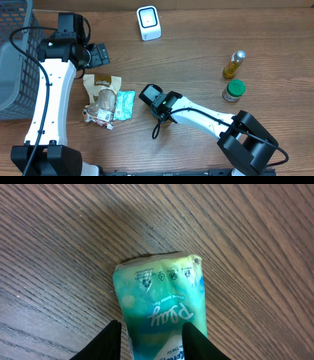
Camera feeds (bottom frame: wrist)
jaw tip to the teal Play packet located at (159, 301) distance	2 cm
